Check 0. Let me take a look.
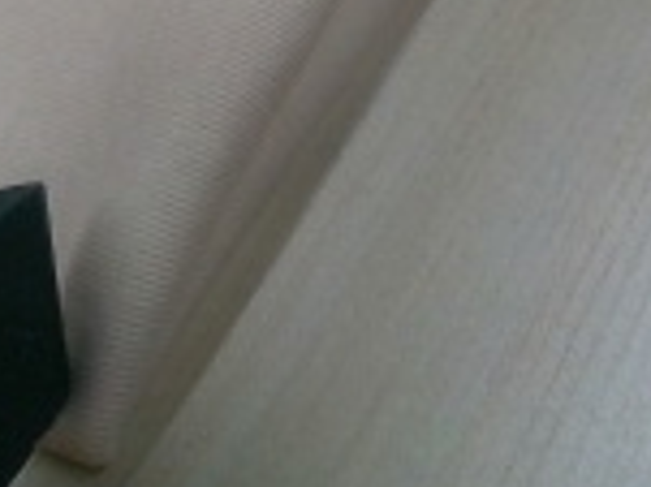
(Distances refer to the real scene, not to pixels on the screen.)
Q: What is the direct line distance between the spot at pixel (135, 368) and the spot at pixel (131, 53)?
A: The distance separating the spot at pixel (135, 368) and the spot at pixel (131, 53) is roughly 3.4 cm.
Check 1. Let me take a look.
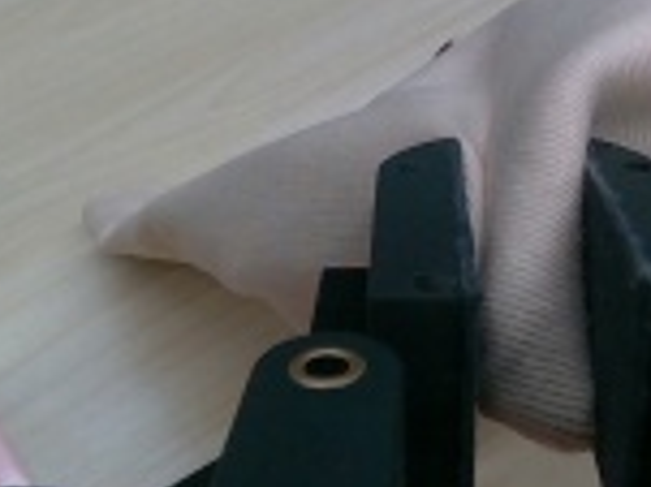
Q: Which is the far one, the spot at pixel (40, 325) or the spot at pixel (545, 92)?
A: Between the spot at pixel (40, 325) and the spot at pixel (545, 92), the greater distance from the camera belongs to the spot at pixel (40, 325).
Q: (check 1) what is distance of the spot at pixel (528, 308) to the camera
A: The camera is separated from the spot at pixel (528, 308) by 9.2 cm.
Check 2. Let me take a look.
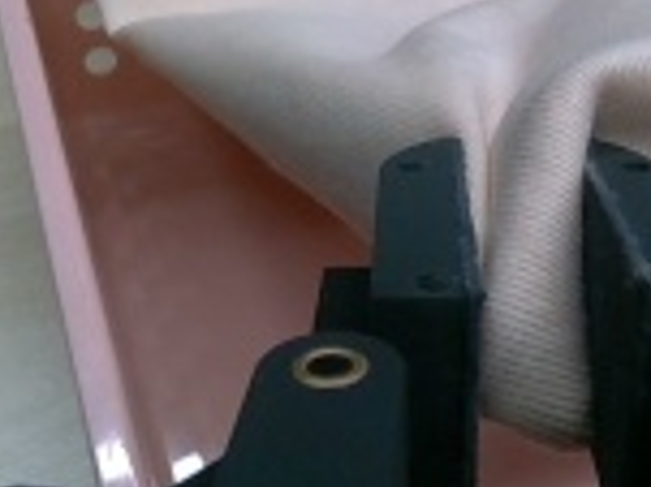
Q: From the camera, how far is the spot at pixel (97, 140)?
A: The spot at pixel (97, 140) lies at roughly 28.1 cm from the camera.
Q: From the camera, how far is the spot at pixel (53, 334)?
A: In this image, the depth of the spot at pixel (53, 334) is roughly 24.5 cm.
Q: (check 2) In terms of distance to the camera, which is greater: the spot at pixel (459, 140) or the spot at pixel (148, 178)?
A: Of the spot at pixel (459, 140) and the spot at pixel (148, 178), the one farther from the camera is the spot at pixel (148, 178).
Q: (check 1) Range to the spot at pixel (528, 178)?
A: The depth at the spot at pixel (528, 178) is 9.7 cm.
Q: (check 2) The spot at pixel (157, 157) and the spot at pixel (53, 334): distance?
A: The straight-line distance between the spot at pixel (157, 157) and the spot at pixel (53, 334) is 6.2 cm.
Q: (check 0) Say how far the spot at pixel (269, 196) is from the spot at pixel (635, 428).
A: As the crow flies, the spot at pixel (269, 196) to the spot at pixel (635, 428) is 4.9 cm.
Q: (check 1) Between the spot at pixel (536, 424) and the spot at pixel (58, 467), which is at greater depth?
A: Comparing the spot at pixel (58, 467) and the spot at pixel (536, 424), the more distant object is the spot at pixel (58, 467).
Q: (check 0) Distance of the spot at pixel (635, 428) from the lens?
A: The z-distance from the camera to the spot at pixel (635, 428) is 10.3 cm.
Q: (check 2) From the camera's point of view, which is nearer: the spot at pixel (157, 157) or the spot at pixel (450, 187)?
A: Of the spot at pixel (157, 157) and the spot at pixel (450, 187), the one in front from the camera's view is the spot at pixel (450, 187).
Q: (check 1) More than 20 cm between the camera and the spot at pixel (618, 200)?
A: nope
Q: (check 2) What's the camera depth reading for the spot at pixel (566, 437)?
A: The spot at pixel (566, 437) appears at a camera distance of 8.8 cm.
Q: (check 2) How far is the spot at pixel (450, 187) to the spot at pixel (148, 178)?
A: The direct distance between the spot at pixel (450, 187) and the spot at pixel (148, 178) works out to 19.3 cm.
